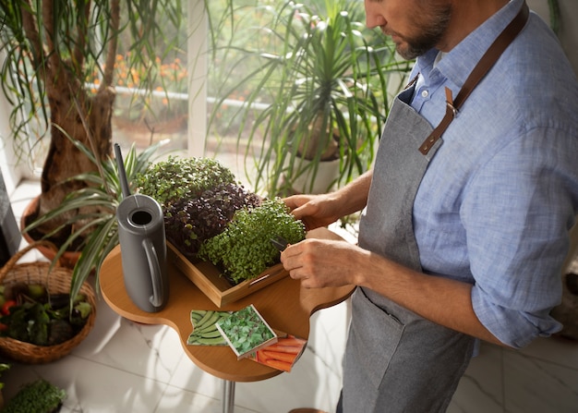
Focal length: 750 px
**Along the viewing direction, how far away is the gray watering can near (142, 246) (metres)?**
The gray watering can near (142, 246) sits about 1.26m away.

**Camera-to-green leafy vegetable near (252, 239) range (metres)?**
1.34m.

**What's the camera depth reading for the wooden tray near (219, 282) (metres)?**
About 1.37m.

**Estimate the camera's range to the spot at pixel (200, 84). (in metres)**
2.48m.

**Depth estimate for the plant pot near (43, 249), please. (in metres)**
Somewhere near 2.22m.

**Given 0.55m, is the spot at pixel (135, 236) nearer the camera than that? Reply YES or NO.**
NO

